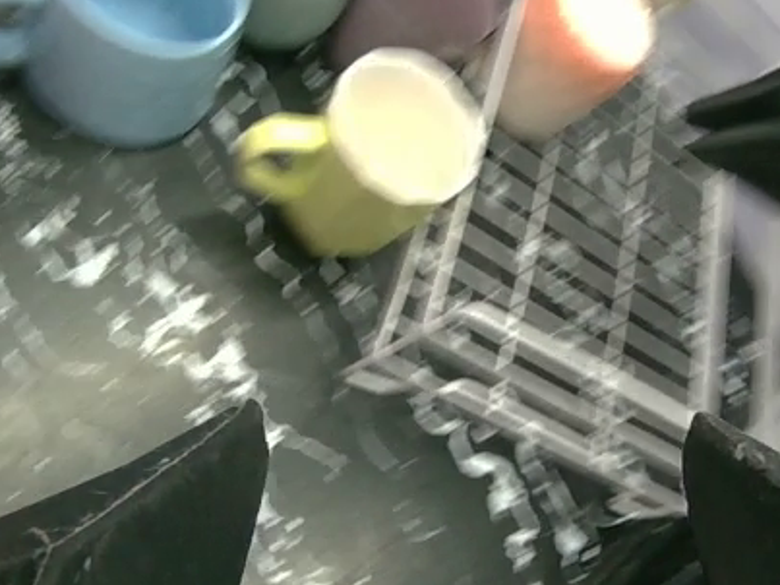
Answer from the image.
Which way in the image would the yellow-green mug at <359, 171> need to slide to cover the blue mug at <134, 0>, left or right?
left
A person stands across from the camera looking straight at it. To that person, is the blue mug at <134, 0> on the right or left side of the yellow-green mug at <359, 171>?
right
